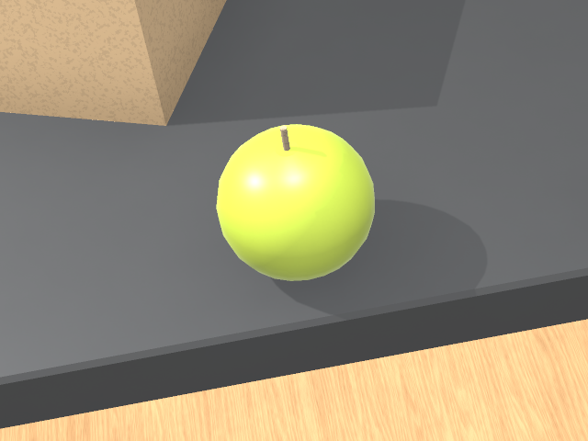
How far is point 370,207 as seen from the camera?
0.473 meters

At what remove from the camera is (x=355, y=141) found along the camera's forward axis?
54.6cm

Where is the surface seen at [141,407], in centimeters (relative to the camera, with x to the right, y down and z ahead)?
(-15.5, 19.1, 129.7)

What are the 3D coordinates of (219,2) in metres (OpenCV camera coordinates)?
(-0.037, -0.107, 0.621)

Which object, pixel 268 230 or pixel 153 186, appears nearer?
pixel 268 230

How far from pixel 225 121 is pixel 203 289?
100 millimetres

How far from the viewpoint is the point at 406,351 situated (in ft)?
1.631

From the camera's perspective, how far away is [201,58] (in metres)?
0.601

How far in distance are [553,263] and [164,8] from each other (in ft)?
0.662

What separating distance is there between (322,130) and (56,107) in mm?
157

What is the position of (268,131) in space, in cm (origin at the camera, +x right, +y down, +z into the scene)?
(-1.0, -3.3, 47.8)

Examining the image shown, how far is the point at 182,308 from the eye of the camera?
49.1cm

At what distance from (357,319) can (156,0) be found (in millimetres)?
168

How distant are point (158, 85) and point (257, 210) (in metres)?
0.121

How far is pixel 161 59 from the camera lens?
55.5 centimetres

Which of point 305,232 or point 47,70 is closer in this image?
point 305,232

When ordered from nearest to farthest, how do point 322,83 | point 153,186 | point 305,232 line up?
point 305,232
point 153,186
point 322,83

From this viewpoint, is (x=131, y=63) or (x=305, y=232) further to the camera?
(x=131, y=63)

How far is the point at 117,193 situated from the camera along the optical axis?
0.541 metres

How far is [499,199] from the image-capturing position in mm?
511

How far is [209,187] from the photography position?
1.762 ft

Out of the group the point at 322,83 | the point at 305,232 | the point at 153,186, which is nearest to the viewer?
the point at 305,232

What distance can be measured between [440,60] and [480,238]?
0.114m
